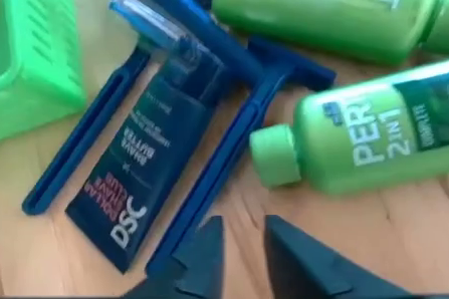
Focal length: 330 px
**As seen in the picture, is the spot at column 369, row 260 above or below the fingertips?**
The spot at column 369, row 260 appears below the fingertips in the picture.

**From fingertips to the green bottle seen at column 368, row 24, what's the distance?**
8.3 centimetres away.

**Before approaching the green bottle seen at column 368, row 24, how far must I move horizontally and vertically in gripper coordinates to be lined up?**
It's 4.3 centimetres to the right and 6.4 centimetres up.

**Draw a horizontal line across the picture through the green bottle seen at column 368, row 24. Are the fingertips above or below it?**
The fingertips appear below the green bottle seen at column 368, row 24 in the picture.

